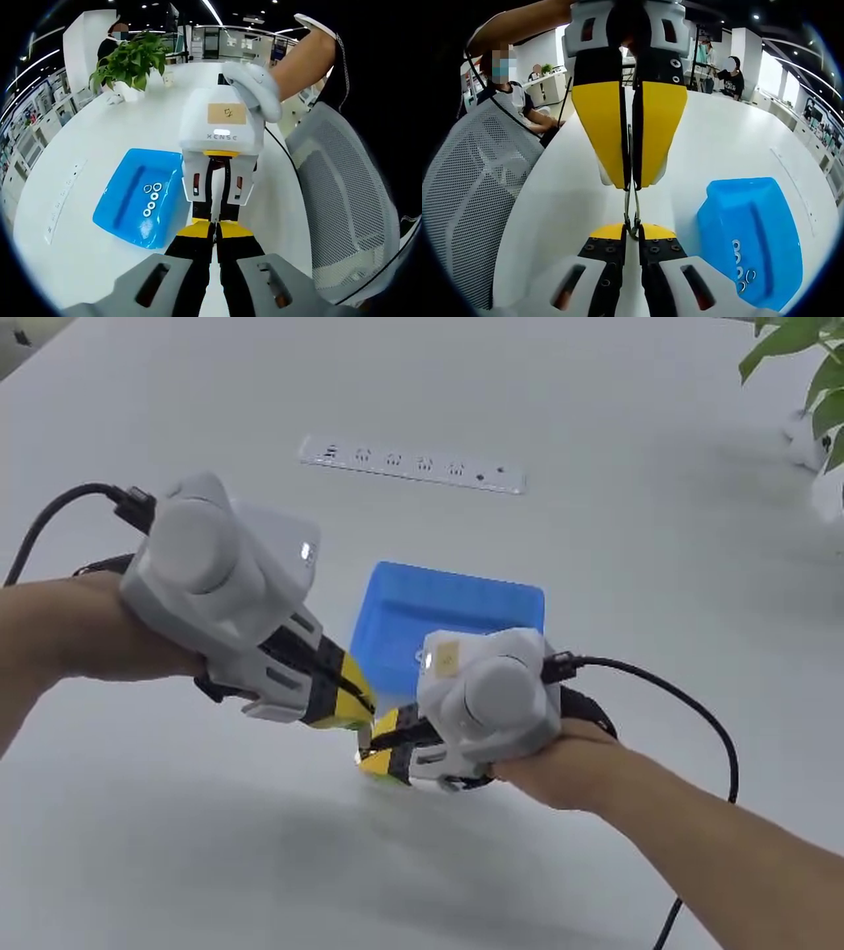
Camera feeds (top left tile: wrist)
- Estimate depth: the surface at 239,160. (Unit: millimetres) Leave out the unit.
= 153
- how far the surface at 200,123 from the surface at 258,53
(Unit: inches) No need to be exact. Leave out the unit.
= 238
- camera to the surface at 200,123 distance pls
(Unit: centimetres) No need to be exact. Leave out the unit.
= 9
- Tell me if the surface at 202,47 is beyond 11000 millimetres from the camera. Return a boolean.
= false
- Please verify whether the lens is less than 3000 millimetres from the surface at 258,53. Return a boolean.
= false
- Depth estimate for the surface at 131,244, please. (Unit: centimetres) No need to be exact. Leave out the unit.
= 17
